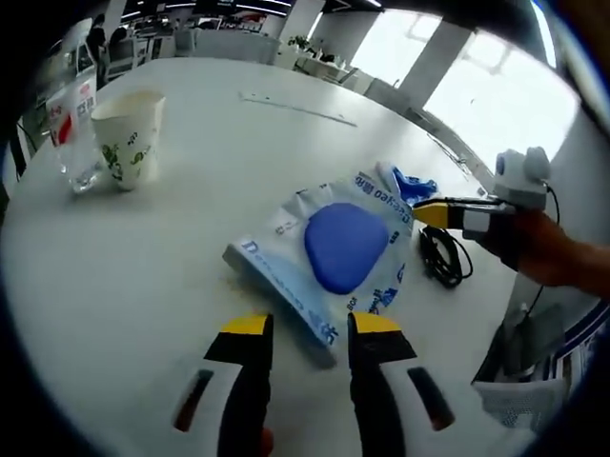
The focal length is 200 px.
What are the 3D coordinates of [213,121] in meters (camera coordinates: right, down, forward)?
(-0.146, -0.159, 0.245)

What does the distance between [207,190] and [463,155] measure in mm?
1837

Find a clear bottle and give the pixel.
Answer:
[76, 143]

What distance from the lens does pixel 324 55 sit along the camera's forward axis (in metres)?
2.578

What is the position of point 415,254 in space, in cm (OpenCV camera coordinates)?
(13.2, 3.5, 23.0)

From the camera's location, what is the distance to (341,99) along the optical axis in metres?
0.646

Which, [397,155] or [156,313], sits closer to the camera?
[156,313]

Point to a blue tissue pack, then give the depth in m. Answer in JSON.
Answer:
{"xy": [405, 181], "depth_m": 0.294}

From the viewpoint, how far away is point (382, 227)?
21.2cm

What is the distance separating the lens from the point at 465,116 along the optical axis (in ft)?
5.432

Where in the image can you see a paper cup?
(129, 138)

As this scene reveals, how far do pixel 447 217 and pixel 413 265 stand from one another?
0.234 ft

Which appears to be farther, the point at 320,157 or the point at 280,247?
the point at 320,157

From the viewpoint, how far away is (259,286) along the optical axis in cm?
13.4

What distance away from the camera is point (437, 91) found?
1.900 m

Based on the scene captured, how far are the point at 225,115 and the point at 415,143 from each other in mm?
715

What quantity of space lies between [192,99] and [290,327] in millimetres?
402

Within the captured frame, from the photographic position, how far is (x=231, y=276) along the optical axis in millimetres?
132

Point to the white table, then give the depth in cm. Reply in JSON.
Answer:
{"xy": [143, 276], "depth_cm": 10.1}

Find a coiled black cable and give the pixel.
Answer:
[440,255]

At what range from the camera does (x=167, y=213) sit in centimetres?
13.7
